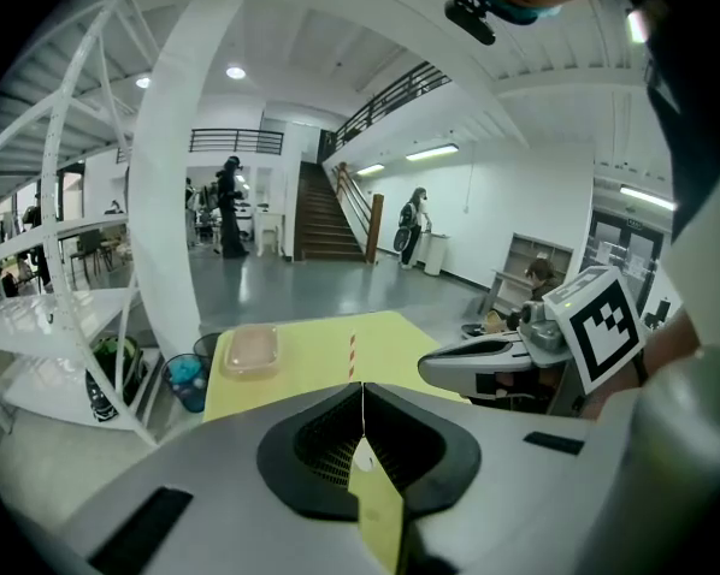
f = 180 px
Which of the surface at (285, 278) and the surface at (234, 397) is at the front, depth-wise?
The surface at (234, 397).
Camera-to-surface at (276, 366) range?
35 cm.
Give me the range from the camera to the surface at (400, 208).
418 cm.
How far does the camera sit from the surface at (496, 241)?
244 cm.
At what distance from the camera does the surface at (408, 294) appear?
220 cm.
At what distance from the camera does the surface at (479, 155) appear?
241 cm.
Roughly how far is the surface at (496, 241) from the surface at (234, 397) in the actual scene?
337 cm.
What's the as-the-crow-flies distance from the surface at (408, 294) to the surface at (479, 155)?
280 cm.
